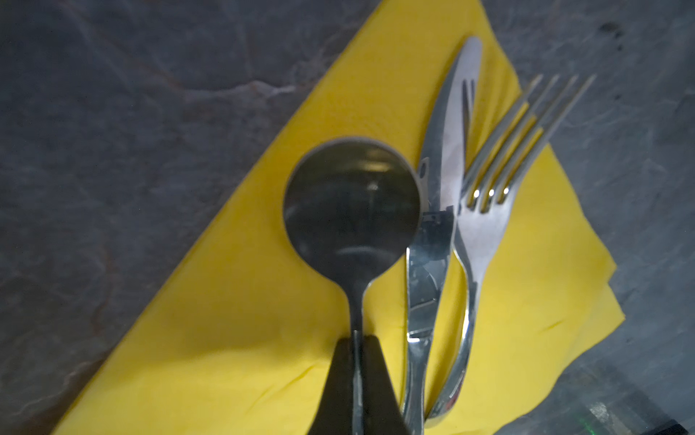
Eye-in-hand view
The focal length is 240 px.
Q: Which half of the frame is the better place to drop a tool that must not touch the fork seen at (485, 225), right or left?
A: Left
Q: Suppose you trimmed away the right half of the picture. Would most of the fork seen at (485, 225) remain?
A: No
